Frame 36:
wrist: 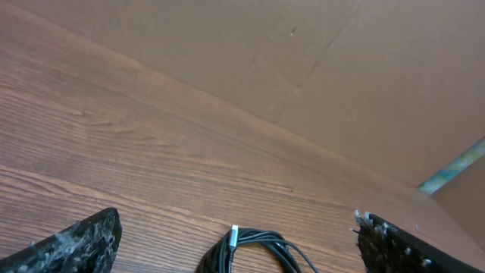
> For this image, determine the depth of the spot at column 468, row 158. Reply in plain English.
Around 34.2in.
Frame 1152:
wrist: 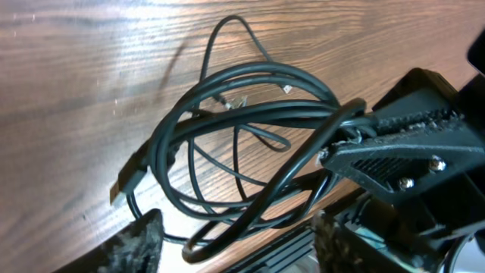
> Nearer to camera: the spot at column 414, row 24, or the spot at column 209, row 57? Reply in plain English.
I'd say the spot at column 209, row 57.
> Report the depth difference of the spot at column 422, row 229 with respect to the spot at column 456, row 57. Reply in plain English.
Something like -15.1in.
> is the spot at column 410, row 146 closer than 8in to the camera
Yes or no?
Yes
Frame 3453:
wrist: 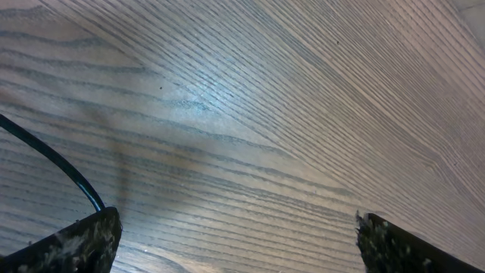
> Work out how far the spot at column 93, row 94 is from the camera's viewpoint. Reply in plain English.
It's 6.5in away.
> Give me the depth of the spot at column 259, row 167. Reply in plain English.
The camera is 8.7in from the spot at column 259, row 167.
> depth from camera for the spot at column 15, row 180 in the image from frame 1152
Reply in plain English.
Roughly 8.7in from the viewpoint.
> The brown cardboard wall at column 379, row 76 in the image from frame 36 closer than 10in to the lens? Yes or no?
No
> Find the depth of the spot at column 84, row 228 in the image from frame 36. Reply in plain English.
Roughly 2.9in from the viewpoint.
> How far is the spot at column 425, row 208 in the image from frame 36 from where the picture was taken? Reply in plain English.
Its depth is about 31.5in.
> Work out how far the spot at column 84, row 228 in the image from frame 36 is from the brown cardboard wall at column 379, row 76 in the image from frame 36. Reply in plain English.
Estimated: 28.9in.
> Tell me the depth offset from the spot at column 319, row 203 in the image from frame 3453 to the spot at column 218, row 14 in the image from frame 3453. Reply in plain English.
-2.6in.
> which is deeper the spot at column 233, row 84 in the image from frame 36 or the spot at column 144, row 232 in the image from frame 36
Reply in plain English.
The spot at column 233, row 84 in the image from frame 36 is deeper.
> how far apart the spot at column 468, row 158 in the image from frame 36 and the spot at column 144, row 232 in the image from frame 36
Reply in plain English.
Around 43.0in.
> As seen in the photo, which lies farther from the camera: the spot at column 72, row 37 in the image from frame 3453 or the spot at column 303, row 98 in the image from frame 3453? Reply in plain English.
The spot at column 303, row 98 in the image from frame 3453, by depth.
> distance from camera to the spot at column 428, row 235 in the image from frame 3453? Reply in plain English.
That's 13.3in.
